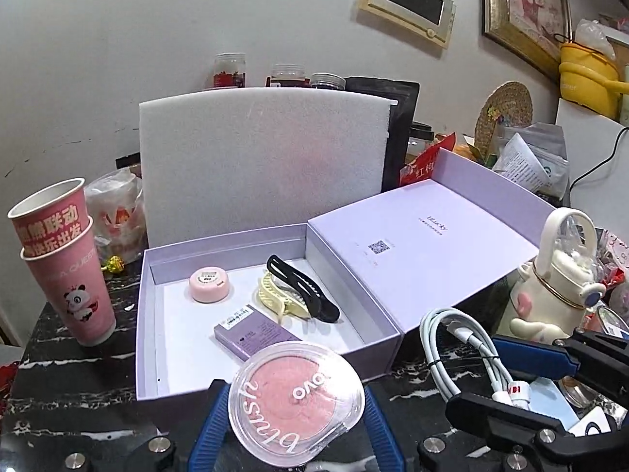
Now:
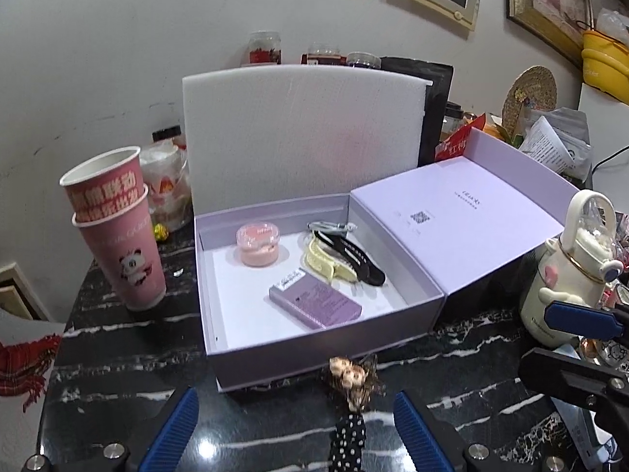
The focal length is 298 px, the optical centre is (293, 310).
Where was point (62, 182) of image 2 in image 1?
[10, 214]
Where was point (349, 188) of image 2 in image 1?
[307, 217]
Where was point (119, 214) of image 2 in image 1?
[60, 249]
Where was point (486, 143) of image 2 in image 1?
[454, 164]
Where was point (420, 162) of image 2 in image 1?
[383, 187]
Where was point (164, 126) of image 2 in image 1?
[128, 152]
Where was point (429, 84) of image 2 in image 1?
[394, 103]
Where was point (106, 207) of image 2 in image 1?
[47, 242]
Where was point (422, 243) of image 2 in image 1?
[379, 275]
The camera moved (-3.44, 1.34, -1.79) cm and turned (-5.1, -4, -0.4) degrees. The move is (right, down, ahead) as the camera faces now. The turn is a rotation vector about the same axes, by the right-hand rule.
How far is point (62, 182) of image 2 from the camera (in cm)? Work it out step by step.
Match in image 1: (10, 214)
Lens distortion: too large to triangulate
Depth ≈ 19.5 cm
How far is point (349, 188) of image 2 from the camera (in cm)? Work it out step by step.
Match in image 1: (307, 217)
Lens distortion: too large to triangulate
Depth ≈ 41.0 cm
